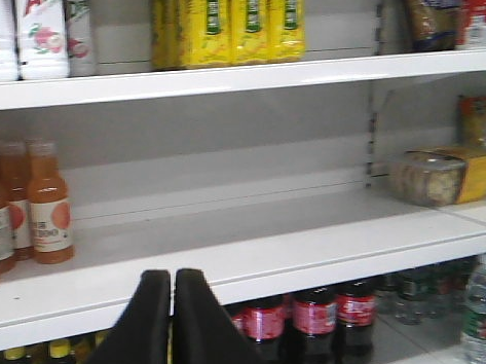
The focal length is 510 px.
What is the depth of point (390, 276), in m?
1.156
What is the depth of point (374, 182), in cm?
116.2
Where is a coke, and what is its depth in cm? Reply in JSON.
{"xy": [354, 298], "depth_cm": 94.8}
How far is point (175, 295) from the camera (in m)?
0.103
